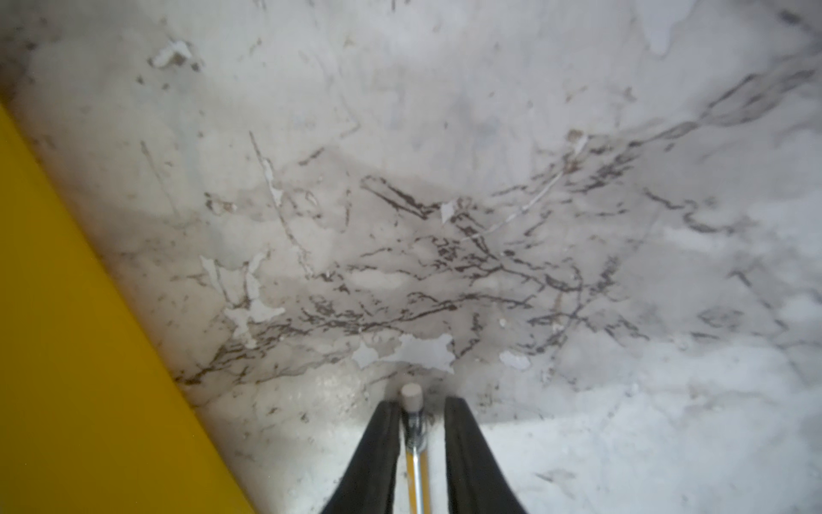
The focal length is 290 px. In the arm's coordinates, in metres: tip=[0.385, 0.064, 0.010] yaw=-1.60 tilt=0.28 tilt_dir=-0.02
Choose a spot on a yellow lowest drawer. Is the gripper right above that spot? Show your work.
Yellow lowest drawer: pixel (107, 445)
Going straight down, the gripper lands at: (415, 415)
Gap right in the image ≈ -0.074 m
Gap up in the image ≈ 0.013 m, after correcting for the viewing angle (in raw pixels, the point is below the landing spot)
Image right, in the arm's axes = (cos(yaw), sin(yaw)) = (cos(-1.60), sin(-1.60)) = (-0.029, -1.000)
Image up, in the arm's axes = (-sin(yaw), cos(yaw)) = (1.000, -0.029)
Move = gap right × image right + gap up × image up = -0.074 × (-0.029, -1.000) + 0.013 × (1.000, -0.029) = (0.015, 0.074) m
New position = tip + move = (0.385, 0.064) + (0.015, 0.074) = (0.400, 0.138) m
Distance to move = √(0.015² + 0.074²) = 0.076 m
Lined up (within 0.02 m)? 0.076 ≥ 0.02, so no
